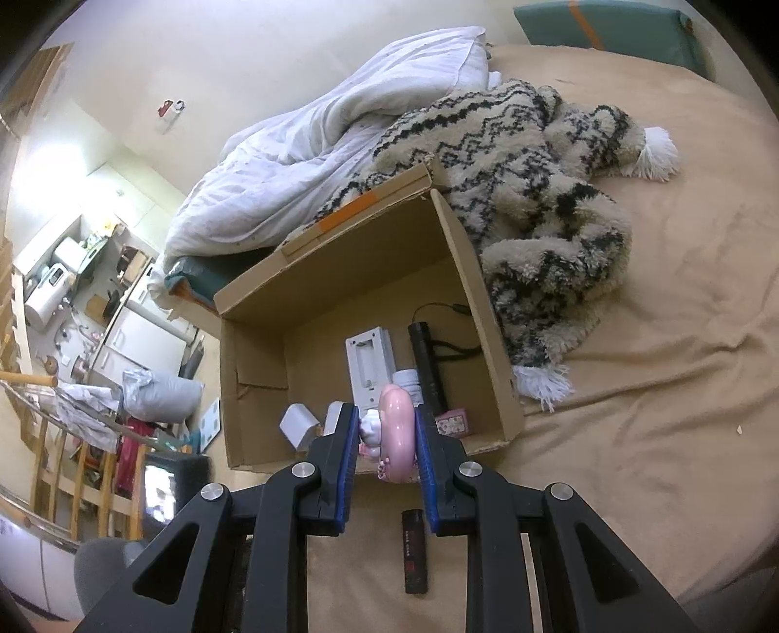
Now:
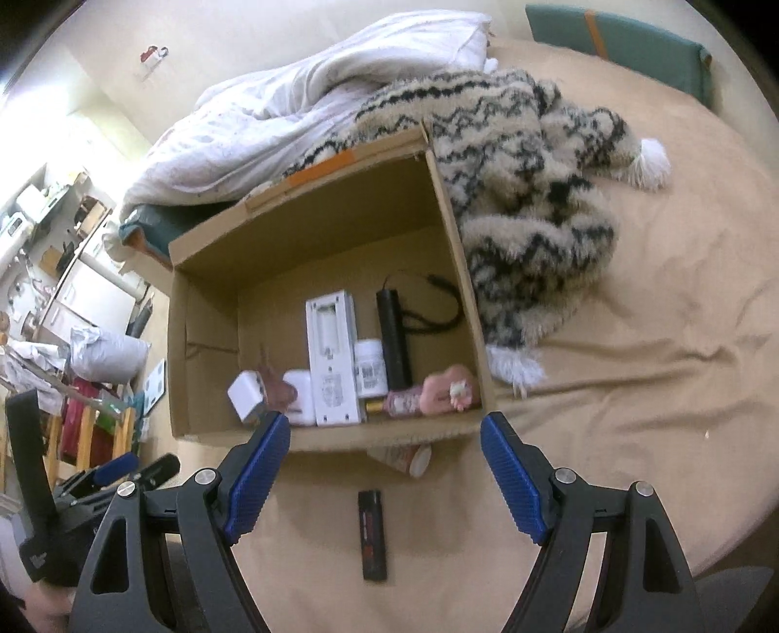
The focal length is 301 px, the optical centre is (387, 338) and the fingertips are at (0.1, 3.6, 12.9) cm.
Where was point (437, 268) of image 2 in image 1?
[463, 296]
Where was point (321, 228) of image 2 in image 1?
[351, 272]
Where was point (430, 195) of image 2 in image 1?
[440, 232]
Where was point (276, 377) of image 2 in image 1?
[323, 409]
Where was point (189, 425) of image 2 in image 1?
[244, 457]
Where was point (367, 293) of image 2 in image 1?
[401, 327]
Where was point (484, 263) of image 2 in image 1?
[504, 287]
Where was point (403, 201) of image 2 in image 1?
[423, 237]
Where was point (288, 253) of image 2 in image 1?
[326, 296]
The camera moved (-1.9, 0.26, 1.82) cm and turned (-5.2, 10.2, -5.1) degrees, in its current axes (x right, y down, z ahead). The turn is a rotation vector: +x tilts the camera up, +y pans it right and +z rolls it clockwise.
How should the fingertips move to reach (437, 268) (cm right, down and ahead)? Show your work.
Match in image 1: (463, 296)
Lens distortion: small
With the camera's turn undone = (463, 296) rotated by (5.2, -10.2, 5.1) degrees = (413, 274)
Parallax in x = 413 - 437 = -24 px
Pixels from centre = 413 - 387 = 26 px
Depth = (focal length · move right - pixels from centre · move ahead) / parallax = (301 · (-1.9) - 26 · 1.82) / (-24) = (-571.9 - 47.32) / (-24) = -619.22 / (-24) = 25.8 cm
Right of the camera ≈ 4.4 cm
Down from the camera ≈ -6.2 cm
Offset = (right, down, depth) - fingertips = (4.4, -6.2, 25.8) - (0.1, 3.6, 12.9) = (4.3, -9.8, 12.9) cm
Between the fingers? no
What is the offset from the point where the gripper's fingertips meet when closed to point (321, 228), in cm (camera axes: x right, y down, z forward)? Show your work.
Match in image 1: (351, 272)
Lens distortion: too large to triangulate
Depth ≈ 25.4 cm
Right of the camera ≈ -6.0 cm
Down from the camera ≈ -10.0 cm
Offset = (right, down, depth) - fingertips = (-6.0, -10.0, 25.4) - (0.1, 3.6, 12.9) = (-6.1, -13.6, 12.5) cm
Between the fingers? no
